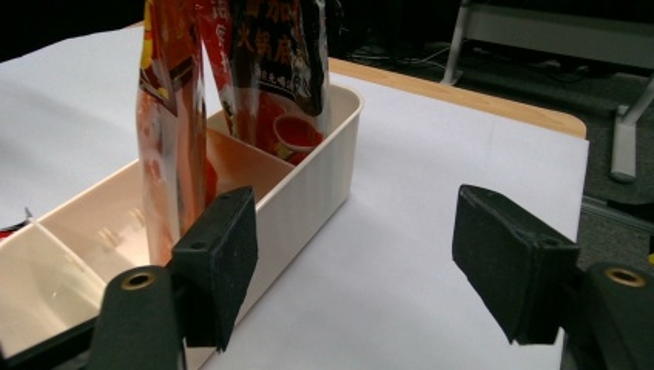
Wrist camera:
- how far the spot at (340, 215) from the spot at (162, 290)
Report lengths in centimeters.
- 22.7 centimeters
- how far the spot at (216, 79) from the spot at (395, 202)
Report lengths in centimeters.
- 18.5 centimeters
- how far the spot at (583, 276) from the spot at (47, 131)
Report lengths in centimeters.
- 49.6 centimeters
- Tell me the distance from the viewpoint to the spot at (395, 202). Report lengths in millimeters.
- 291 millimeters
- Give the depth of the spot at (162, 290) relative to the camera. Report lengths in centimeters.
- 5.9 centimeters
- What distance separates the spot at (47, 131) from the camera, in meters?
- 0.383 meters
